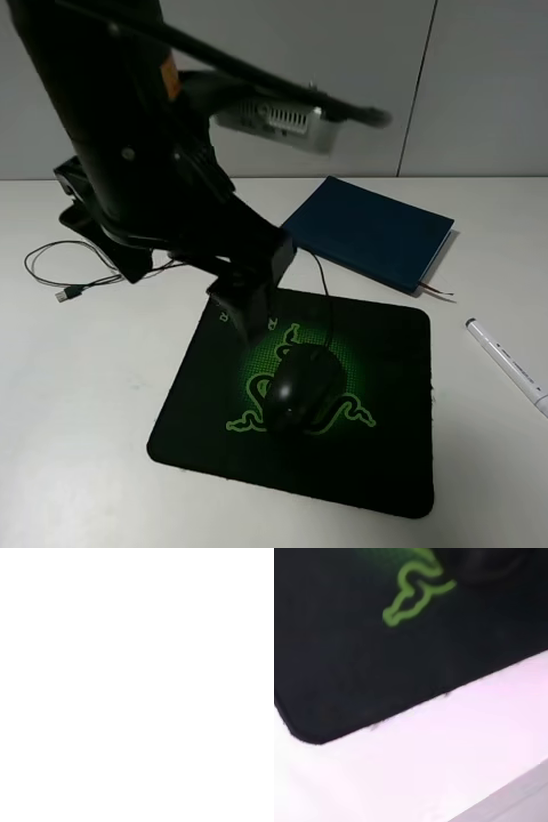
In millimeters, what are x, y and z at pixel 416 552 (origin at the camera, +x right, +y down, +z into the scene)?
(3, -65, 294)

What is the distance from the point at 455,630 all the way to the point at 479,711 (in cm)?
5.0

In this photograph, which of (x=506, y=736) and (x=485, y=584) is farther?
(x=506, y=736)

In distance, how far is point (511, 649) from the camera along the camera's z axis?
1.042 feet

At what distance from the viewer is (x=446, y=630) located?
0.309 meters

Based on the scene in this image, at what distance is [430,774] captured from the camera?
1.118 ft

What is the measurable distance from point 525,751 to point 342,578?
14.3 cm

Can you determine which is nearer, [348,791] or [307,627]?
[307,627]

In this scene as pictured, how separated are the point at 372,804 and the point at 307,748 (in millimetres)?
51

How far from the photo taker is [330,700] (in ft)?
1.039

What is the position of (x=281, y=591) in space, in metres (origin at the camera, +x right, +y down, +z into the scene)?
(-0.064, -0.046, 0.294)

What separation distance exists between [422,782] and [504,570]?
0.422ft

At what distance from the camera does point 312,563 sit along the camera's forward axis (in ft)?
0.954

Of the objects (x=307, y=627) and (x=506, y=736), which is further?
(x=506, y=736)

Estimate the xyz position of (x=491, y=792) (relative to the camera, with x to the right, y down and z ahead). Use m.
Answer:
(0.047, 0.063, 0.350)

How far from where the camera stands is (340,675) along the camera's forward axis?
0.312 meters

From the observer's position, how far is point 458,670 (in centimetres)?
31.8

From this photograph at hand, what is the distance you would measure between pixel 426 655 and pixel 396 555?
0.054m

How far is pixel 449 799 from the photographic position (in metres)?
0.348

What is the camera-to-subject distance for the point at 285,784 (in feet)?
1.090

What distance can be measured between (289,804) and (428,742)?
0.087 m
